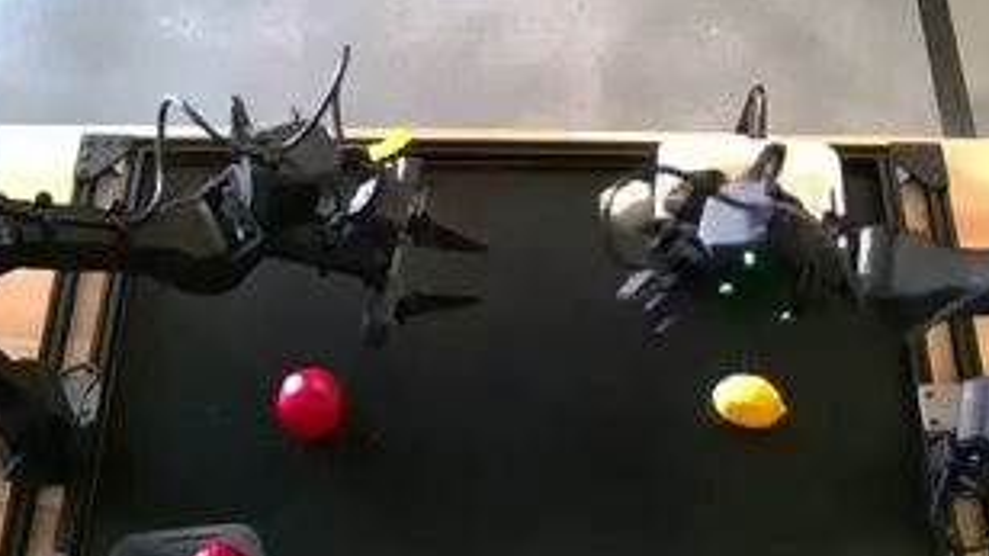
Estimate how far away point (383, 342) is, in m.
0.869
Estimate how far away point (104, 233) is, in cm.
77.5
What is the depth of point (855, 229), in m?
0.791
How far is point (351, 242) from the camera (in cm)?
87.1
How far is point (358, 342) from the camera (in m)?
0.879
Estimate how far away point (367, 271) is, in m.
0.899
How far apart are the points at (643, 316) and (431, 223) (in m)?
0.213
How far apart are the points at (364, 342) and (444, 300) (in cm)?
8.4
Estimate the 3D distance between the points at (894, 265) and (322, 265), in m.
0.467
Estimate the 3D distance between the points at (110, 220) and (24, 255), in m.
0.082
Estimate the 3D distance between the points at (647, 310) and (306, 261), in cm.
29.7
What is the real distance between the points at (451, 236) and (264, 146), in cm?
19.5
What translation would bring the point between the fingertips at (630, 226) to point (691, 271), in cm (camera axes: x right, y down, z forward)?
4.1, 4.5, -8.3
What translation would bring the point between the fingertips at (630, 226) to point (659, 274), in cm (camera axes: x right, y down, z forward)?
1.0, 4.9, -10.2
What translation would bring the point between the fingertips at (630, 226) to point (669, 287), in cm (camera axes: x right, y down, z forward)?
1.9, 5.9, -9.7
